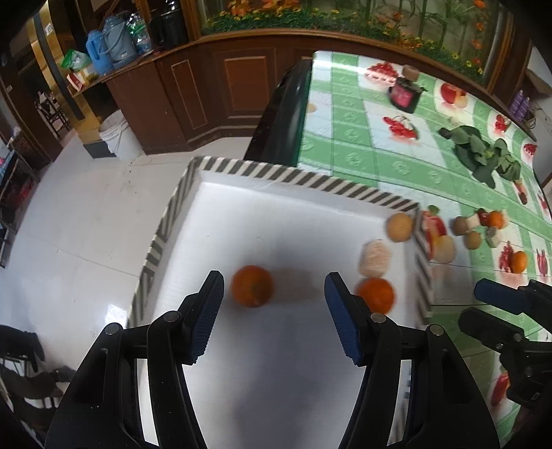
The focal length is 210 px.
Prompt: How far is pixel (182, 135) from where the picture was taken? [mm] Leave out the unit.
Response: 1206

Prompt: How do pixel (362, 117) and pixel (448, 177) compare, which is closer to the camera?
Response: pixel (448, 177)

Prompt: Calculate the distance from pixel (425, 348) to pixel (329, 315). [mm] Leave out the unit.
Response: 107

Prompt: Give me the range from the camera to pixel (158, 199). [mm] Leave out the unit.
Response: 1162

